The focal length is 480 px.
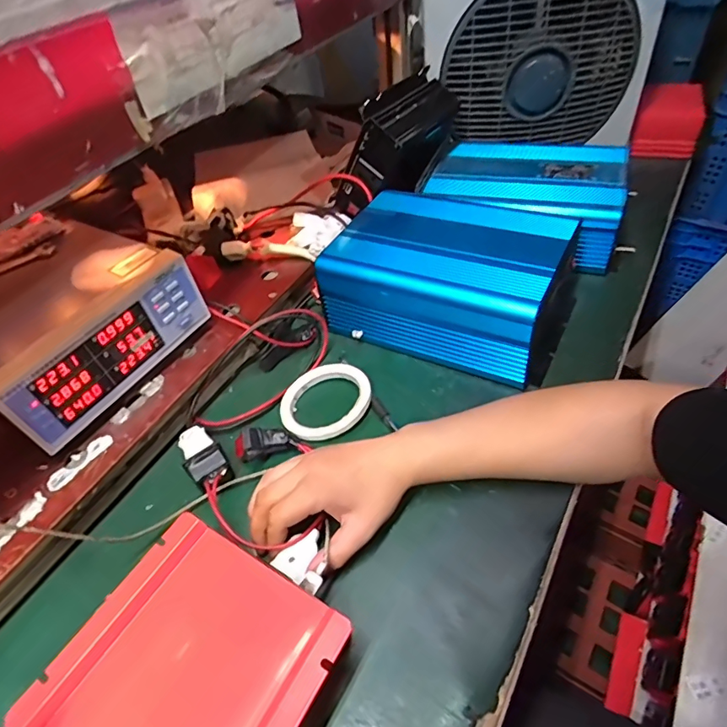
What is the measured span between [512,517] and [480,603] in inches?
3.14

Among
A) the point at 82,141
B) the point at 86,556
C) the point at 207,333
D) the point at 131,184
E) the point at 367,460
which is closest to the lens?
the point at 82,141

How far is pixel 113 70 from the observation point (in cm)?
33.6

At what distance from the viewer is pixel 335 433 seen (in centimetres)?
50.9

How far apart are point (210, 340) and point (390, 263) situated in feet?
0.73

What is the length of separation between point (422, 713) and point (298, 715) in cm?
9.6

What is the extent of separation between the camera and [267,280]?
61.8 centimetres

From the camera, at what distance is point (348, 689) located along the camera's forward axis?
1.177ft

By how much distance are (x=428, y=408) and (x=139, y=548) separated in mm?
324

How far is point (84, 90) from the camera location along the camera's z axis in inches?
12.77

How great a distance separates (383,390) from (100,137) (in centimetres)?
34.5

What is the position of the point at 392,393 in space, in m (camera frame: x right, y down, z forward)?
(0.032, 0.033, 0.534)

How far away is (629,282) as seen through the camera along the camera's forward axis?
2.080 ft

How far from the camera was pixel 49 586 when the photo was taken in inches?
17.19

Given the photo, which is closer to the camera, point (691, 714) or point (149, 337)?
point (149, 337)

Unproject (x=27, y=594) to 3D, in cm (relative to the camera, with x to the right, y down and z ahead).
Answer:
(-30.0, 20.6, 42.8)

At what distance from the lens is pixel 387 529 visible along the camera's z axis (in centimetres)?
43.4

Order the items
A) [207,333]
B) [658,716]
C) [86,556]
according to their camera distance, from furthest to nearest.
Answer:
1. [658,716]
2. [207,333]
3. [86,556]

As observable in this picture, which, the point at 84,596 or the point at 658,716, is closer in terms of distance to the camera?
the point at 84,596

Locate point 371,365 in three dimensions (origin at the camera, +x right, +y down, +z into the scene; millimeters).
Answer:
(9, 2, 568)

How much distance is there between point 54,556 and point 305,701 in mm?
287

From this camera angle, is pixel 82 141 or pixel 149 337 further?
pixel 149 337

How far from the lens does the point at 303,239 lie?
0.64 metres
